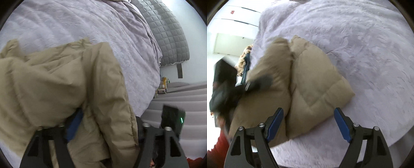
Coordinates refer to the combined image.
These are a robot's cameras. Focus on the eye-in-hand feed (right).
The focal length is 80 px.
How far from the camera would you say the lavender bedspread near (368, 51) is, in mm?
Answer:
The lavender bedspread near (368, 51) sits about 148 mm away.
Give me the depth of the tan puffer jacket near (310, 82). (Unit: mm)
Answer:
Roughly 158 mm from the viewpoint.
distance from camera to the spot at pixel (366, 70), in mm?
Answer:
155 mm from the camera.
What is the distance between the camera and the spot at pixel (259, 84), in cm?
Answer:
12.0 cm.
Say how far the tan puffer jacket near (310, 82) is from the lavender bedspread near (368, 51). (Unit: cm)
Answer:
approx 17.7 cm
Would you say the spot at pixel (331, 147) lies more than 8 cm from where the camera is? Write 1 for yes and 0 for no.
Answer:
1
